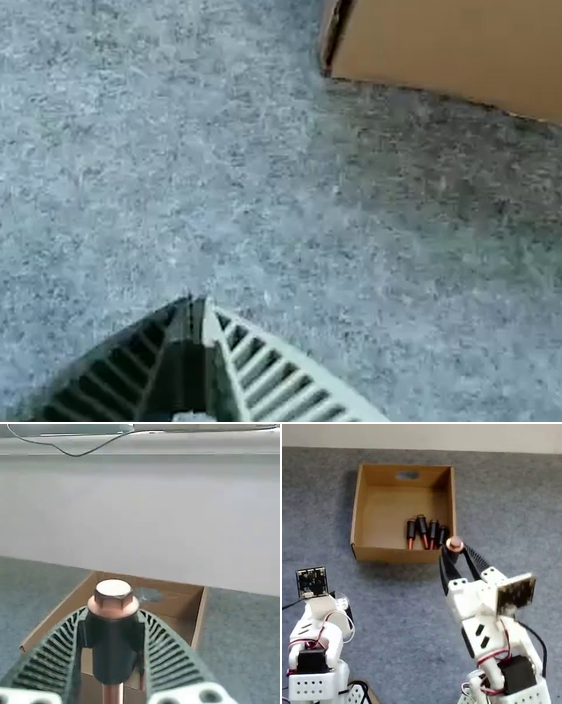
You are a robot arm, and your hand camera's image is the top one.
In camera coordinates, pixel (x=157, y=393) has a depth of 103 mm.
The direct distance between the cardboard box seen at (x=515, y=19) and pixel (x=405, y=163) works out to 42 mm.
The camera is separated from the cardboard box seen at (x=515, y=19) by 164 mm.
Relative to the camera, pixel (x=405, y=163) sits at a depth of 184 mm.
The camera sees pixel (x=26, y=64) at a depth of 181 mm.
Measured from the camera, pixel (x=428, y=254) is 175 mm away.
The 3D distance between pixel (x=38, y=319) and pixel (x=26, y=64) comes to 67 mm.
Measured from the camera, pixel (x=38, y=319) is 158 mm away.
